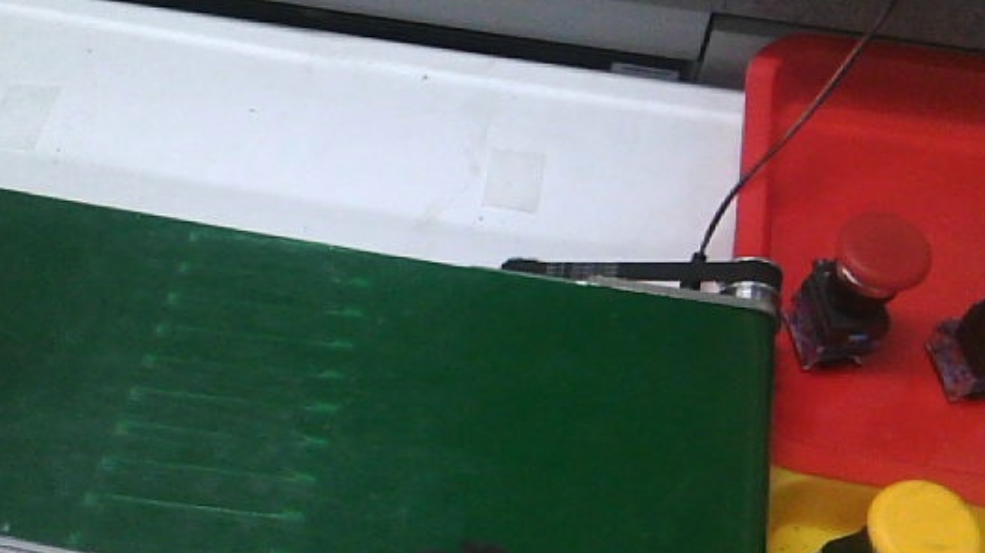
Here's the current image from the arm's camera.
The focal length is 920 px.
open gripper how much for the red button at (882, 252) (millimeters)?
37
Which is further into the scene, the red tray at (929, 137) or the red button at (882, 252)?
red tray
